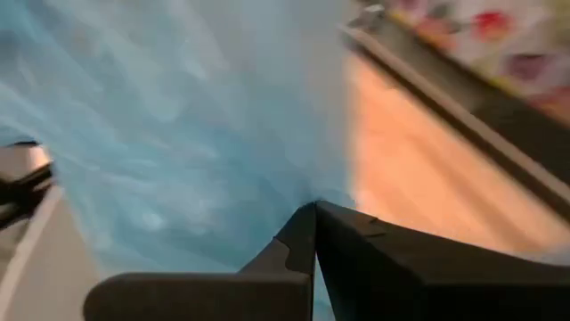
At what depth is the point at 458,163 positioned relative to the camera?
0.469 m

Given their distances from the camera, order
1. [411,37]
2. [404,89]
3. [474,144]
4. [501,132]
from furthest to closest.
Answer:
[411,37] > [501,132] > [404,89] > [474,144]

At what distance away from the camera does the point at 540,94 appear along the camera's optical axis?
1119 millimetres

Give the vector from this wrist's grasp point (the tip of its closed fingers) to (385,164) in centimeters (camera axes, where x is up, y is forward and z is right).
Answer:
(1.4, 38.0, 15.8)

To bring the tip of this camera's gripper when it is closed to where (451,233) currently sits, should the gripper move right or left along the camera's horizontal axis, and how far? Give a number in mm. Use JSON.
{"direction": "right", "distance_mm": 232}

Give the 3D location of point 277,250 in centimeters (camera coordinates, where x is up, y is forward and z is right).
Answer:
(-2.1, 6.9, -0.2)

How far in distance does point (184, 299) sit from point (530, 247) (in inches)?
20.13

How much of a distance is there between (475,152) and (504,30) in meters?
0.972

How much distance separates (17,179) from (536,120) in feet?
3.924

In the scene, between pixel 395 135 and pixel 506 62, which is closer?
pixel 395 135

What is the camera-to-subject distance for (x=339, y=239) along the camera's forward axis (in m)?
0.073

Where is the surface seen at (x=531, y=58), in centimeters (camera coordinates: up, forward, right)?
(39.3, 108.1, 93.0)

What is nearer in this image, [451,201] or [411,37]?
[451,201]

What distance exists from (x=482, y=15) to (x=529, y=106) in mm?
602

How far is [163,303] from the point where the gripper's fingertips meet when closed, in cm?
7.8

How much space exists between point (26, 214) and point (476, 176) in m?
0.830

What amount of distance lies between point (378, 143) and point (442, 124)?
0.390 feet

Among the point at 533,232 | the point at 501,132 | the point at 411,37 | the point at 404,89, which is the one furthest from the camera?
the point at 411,37

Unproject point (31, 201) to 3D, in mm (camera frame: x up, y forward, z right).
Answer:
(-79, 567, -507)

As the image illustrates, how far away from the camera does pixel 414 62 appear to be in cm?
149.4

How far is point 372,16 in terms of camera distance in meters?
1.737

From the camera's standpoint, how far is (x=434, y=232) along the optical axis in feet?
1.399

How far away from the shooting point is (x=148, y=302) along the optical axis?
0.119 feet

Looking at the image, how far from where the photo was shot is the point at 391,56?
592 millimetres

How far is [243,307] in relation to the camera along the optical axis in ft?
0.117

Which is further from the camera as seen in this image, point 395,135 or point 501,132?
point 501,132

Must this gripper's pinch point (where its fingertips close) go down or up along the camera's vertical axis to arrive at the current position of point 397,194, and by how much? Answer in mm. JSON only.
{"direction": "down", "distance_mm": 34}
